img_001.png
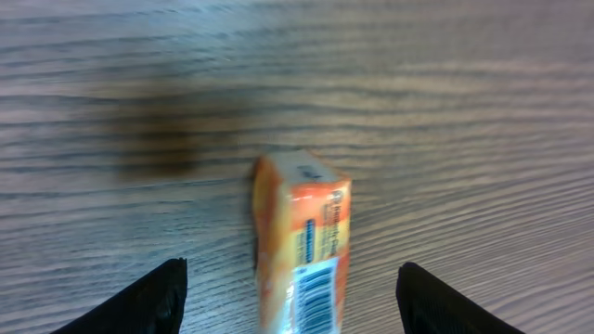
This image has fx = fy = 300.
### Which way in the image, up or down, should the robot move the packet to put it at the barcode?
down

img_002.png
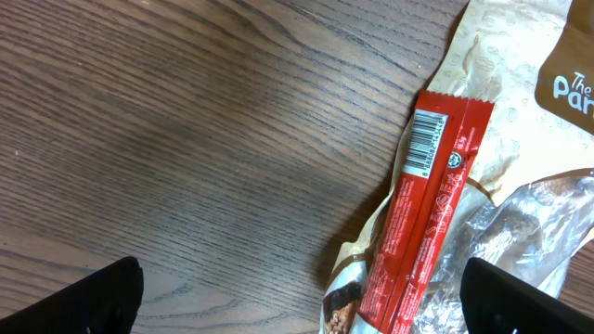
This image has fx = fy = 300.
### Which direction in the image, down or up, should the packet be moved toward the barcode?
down

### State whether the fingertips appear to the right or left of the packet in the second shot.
left

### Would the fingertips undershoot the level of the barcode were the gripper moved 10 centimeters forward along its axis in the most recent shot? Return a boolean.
false

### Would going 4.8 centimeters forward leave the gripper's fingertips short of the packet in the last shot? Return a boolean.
true

